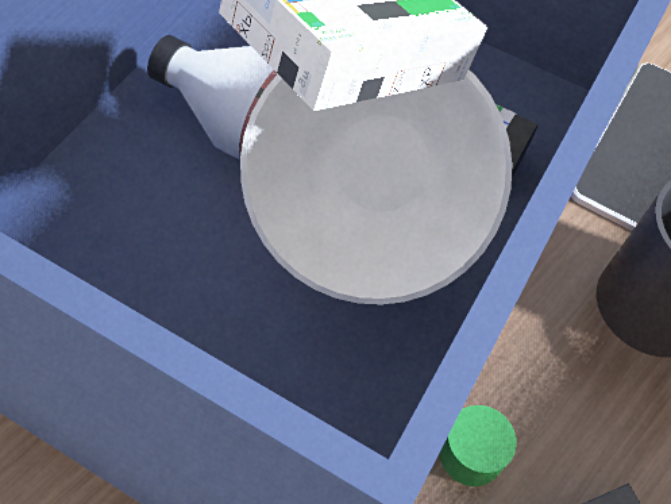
Which one's further back, the cylinder at <478, 446> or the spot at <232, 487>? Answer in JSON.
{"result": "cylinder at <478, 446>"}
Assess if the spot at <396, 185> is at a larger distance from the camera than the phone at <650, 143>. Answer in JSON.
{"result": false}
Compute the depth of the bowl at <377, 187> in camera coordinates. In inches, please. Answer in JSON.
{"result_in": 17.6}
Looking at this photo, what's the depth of the spot at <176, 484>, in inches? Answer in JSON.
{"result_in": 13.0}
I'd like the distance from the camera to the spot at <547, 185>. In inches, please. Answer in JSON.
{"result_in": 10.4}
Please tell me the depth of the spot at <74, 62> as seen from the camera. In inches, please. Answer in JSON.
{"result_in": 19.5}
Need depth of the spot at <609, 112> from the camera. In inches, please. Answer in JSON.
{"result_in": 11.1}
